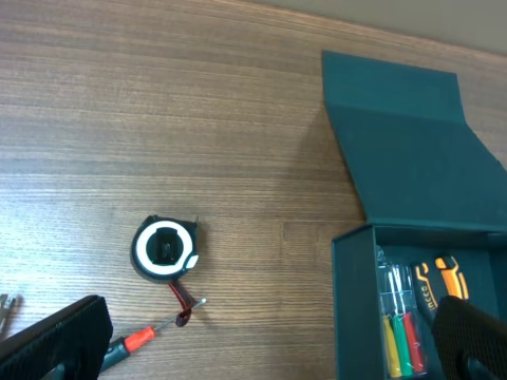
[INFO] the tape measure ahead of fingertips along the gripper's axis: 160mm
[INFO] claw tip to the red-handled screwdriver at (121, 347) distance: 236mm
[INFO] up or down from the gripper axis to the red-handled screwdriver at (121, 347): Down
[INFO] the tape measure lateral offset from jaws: Left by 91mm
